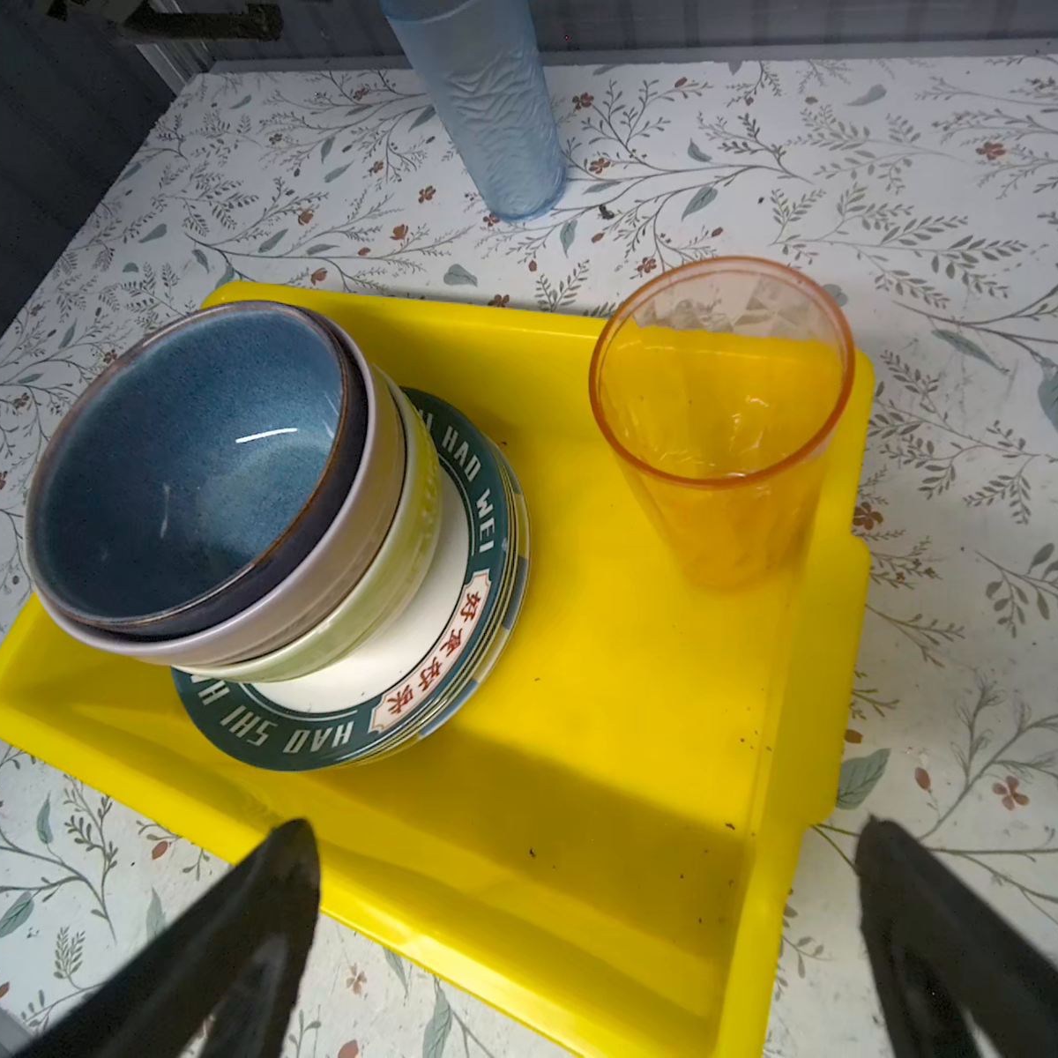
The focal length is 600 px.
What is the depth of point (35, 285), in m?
0.62
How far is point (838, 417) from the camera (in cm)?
17.2
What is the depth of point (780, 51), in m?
0.45
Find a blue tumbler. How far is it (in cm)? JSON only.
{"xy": [466, 41], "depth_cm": 33.4}
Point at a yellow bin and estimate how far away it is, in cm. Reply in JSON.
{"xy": [566, 853], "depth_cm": 27.6}
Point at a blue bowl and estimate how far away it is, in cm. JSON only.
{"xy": [196, 472], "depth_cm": 29.8}
